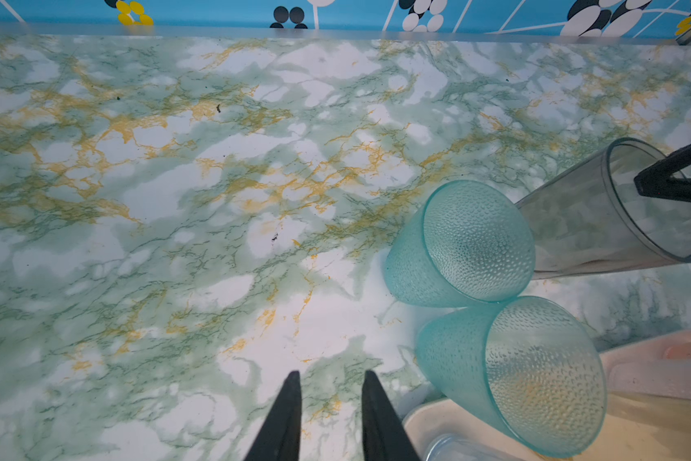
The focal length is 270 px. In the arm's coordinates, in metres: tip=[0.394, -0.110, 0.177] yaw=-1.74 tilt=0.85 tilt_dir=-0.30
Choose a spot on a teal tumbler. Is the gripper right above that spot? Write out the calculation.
Teal tumbler: pixel (546, 358)
Going straight down, the gripper lands at: (299, 359)
Offset right in the image ≈ 0.138 m
Offset up in the image ≈ 0.003 m
Image right, in the arm's axes = (cos(yaw), sin(yaw)) = (cos(-1.74), sin(-1.74)) = (-0.168, -0.986)
Image up, in the arm's axes = (-sin(yaw), cos(yaw)) = (0.986, -0.168)
Move = offset right · image right + offset up · image up = 0.138 · (-0.168, -0.986) + 0.003 · (0.986, -0.168) = (-0.020, -0.137) m
Target = tip + move = (0.394, -0.110) + (-0.020, -0.137) = (0.374, -0.247) m
Length of the move = √((-0.020)² + (-0.137)²) = 0.138 m
Lined up (within 0.02 m)? 0.138 ≥ 0.02, so no
